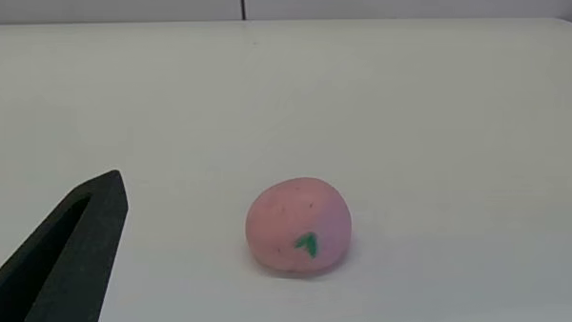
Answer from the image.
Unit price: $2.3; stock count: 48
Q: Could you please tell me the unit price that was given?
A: The unit price given is $2.3.
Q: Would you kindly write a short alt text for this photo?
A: A rounded pink object with a small green mark rests on a plain white surface, with a dark gripper finger at the left.
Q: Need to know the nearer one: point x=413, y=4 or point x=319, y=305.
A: point x=319, y=305
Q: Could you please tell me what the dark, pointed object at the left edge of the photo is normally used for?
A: It appears to be a gripper finger, which is normally used for grasping and holding objects.
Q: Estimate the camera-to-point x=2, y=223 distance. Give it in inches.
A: approximately 17.7 inches
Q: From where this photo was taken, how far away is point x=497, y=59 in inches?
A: approximately 26.8 inches
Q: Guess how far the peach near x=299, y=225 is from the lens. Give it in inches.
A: approximately 15.9 inches
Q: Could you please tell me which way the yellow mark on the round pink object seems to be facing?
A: The mark on the round pink object is actually green rather than yellow, and it looks like a small pointed shape angled towards the upper right.
